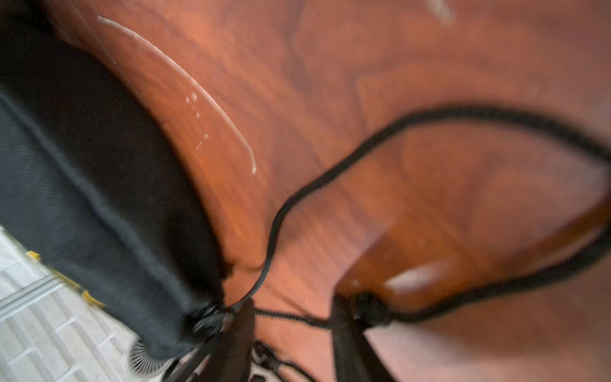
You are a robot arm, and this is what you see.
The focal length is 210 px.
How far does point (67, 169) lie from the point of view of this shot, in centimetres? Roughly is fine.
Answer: I'd estimate 8 centimetres.
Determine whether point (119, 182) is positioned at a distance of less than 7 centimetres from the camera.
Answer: No.
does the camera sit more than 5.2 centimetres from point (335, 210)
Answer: Yes.
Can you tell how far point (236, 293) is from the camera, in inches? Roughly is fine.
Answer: About 6 inches from the camera.
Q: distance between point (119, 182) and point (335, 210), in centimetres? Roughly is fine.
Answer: Estimated: 9 centimetres.
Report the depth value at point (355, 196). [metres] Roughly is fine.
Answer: It's about 0.07 metres away.
